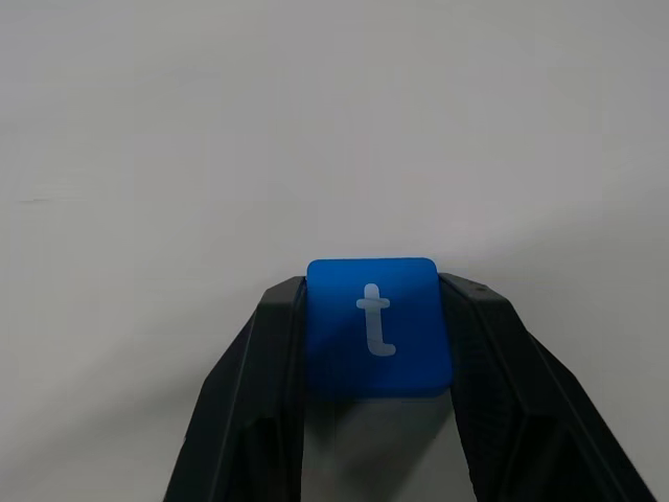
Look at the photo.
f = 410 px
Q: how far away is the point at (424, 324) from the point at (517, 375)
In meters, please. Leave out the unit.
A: 0.028
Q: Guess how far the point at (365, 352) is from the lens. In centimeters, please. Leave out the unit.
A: 8.7
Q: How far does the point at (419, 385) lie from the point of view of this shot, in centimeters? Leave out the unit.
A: 8.3
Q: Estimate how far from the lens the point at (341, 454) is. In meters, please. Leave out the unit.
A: 0.091
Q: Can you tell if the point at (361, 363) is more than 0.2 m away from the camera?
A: No
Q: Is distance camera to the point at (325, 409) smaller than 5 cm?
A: No
